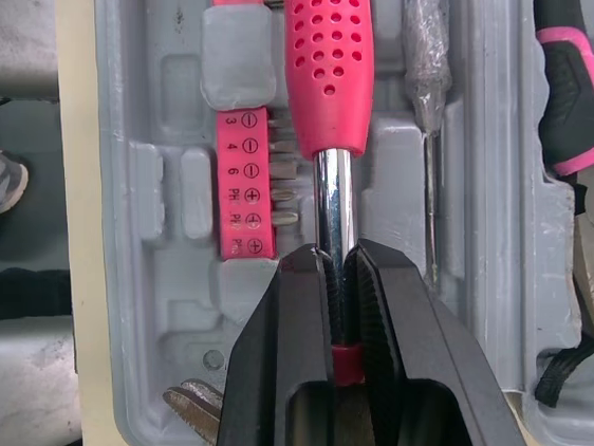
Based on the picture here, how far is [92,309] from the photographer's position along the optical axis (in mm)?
142

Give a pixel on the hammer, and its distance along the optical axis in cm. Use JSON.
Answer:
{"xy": [328, 71], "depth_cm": 9.5}

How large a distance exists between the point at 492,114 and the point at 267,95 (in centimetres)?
6.7

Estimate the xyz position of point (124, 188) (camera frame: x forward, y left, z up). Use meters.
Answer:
(0.130, 0.055, 0.011)

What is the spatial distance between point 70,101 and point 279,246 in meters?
0.09

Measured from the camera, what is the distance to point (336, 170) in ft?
0.32

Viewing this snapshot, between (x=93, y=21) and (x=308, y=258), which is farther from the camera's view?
(x=93, y=21)

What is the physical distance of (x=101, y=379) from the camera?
143 millimetres

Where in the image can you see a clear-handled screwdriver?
(425, 49)

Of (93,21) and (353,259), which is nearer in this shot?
(353,259)

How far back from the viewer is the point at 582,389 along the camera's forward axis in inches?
5.05

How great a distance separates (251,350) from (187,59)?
0.10 metres

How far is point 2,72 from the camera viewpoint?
0.27 metres

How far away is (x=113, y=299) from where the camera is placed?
0.433ft

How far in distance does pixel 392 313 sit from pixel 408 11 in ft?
0.33

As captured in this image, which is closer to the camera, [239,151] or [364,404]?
[364,404]

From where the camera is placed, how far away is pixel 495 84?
12.0cm

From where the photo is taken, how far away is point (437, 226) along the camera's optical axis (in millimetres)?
129

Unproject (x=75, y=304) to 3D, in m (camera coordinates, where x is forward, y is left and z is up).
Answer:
(0.142, 0.077, -0.028)
